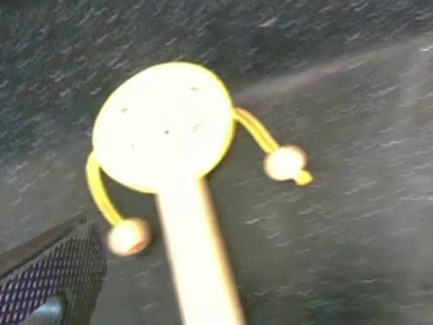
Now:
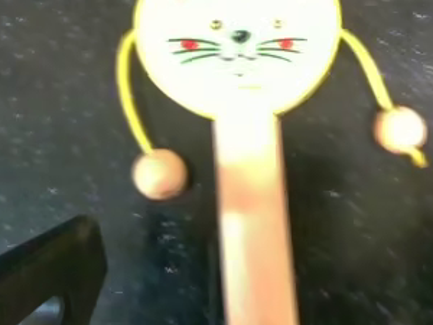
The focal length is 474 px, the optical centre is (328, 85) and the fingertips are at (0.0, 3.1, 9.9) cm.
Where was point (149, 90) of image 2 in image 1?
[111, 186]
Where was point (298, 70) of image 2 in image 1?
[209, 141]
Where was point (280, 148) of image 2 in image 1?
[208, 197]
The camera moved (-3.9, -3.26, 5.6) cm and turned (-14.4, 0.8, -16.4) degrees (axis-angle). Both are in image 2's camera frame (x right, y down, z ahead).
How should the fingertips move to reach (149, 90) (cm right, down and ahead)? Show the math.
In image 1: (111, 186)
Lens distortion: small
With the camera's turn undone = (111, 186) rotated by (14.4, -0.8, 16.4) degrees = (101, 1)
Shift in y = 1 - 90 = -89 px
Pixels from centre = 1 - 85 = -84 px
Depth = (focal length * move down - pixels from centre * move ahead) / shift = (474 * (-3.26) - (-84) * 5.6) / (-89) = (-1545.24 - (-470.4)) / (-89) = -1074.84 / (-89) = 12.1 cm
Right of the camera = (x - centre x) * depth / focal length = (149 - 328) * 12.1 / 474 = -4.6 cm
Down from the camera = (y - centre y) * depth / focal length = (90 - 85) * 12.1 / 474 = 0.1 cm
From the fingertips = (right, down, depth) - fingertips = (-4.6, 0.1, 12.1) - (0.0, 3.1, 9.9) = (-4.6, -3.0, 2.2) cm
Between the fingers? no
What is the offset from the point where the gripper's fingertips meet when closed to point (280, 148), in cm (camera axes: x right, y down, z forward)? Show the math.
In image 1: (208, 197)
Lens distortion: small
With the camera's turn undone = (208, 197) rotated by (14.4, -0.8, 16.4) degrees = (194, 39)
Shift in y = 39 - 148 = -109 px
Pixels from centre = 39 - 85 = -46 px
Depth = (focal length * move down - pixels from centre * move ahead) / shift = (474 * (-3.26) - (-46) * 5.6) / (-109) = (-1545.24 - (-257.6)) / (-109) = -1287.64 / (-109) = 11.8 cm
Right of the camera = (x - centre x) * depth / focal length = (280 - 328) * 11.8 / 474 = -1.2 cm
Down from the camera = (y - centre y) * depth / focal length = (148 - 85) * 11.8 / 474 = 1.6 cm
From the fingertips = (right, down, depth) - fingertips = (-1.2, 1.6, 11.8) - (0.0, 3.1, 9.9) = (-1.2, -1.5, 1.9) cm
Between the fingers? no
